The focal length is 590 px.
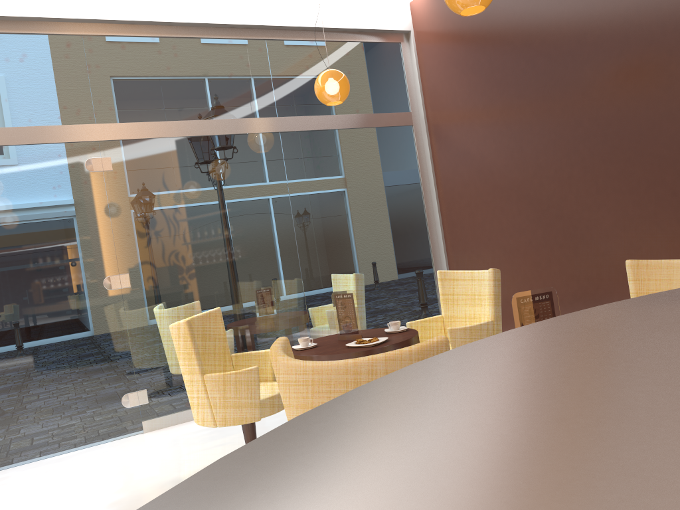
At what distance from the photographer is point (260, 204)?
5558 mm

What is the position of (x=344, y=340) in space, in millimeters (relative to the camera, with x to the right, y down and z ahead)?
(34, 580, 3970)

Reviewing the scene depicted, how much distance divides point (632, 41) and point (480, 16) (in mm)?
1717

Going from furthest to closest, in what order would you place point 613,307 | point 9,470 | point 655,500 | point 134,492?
point 9,470 > point 134,492 > point 613,307 > point 655,500

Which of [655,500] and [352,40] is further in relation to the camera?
[352,40]

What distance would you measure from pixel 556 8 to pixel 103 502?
15.5ft

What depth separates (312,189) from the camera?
228 inches

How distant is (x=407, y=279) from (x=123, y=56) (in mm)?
3443

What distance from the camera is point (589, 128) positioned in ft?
14.6

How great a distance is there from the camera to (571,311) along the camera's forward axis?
16.1ft

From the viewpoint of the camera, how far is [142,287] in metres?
5.05

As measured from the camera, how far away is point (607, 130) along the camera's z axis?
4.31 metres

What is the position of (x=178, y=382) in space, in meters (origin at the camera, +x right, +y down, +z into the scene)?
(-1.41, 1.11, 5.14)

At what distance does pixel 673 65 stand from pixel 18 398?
5.25 metres

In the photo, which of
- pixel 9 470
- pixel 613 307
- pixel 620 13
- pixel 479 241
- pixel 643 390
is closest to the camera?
pixel 643 390

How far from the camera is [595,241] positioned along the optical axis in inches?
180

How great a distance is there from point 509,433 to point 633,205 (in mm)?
4152

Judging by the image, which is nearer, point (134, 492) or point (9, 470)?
point (134, 492)

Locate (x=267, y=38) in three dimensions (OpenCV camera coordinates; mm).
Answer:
(-694, -2083, 5676)

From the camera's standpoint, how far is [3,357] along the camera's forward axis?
4.57 metres

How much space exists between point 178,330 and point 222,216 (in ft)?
6.68

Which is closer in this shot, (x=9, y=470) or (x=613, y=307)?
(x=613, y=307)

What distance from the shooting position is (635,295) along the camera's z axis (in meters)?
3.04
